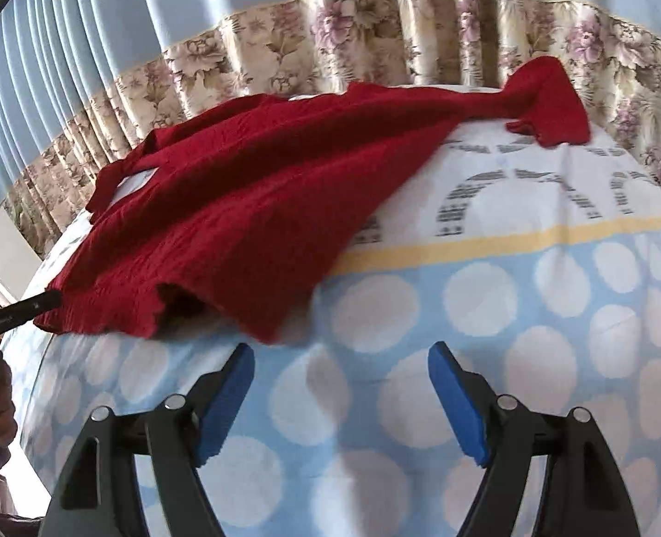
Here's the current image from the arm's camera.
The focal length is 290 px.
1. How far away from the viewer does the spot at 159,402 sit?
4.7in
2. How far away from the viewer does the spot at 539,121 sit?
10.0in
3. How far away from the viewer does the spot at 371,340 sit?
5.0in
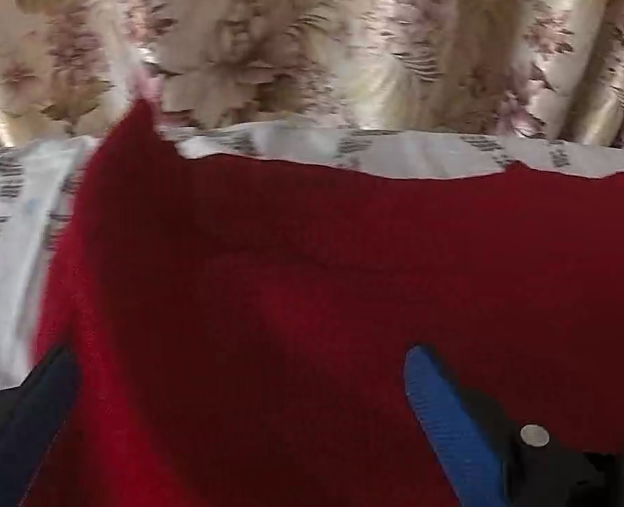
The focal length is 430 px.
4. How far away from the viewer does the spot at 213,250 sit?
7.9in
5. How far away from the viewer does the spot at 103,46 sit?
16.9in
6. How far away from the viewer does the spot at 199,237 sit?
8.0in
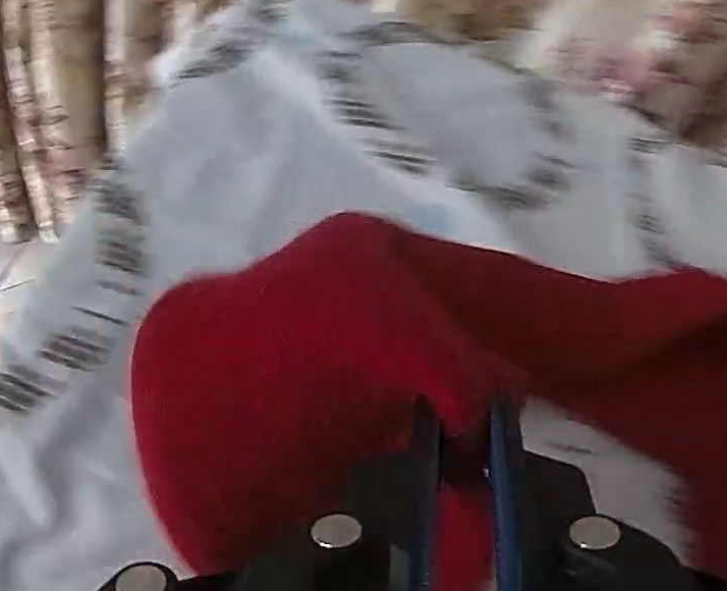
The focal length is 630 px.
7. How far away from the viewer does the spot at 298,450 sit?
5.6in
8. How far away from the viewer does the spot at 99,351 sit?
9.0in
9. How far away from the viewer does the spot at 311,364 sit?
5.9in
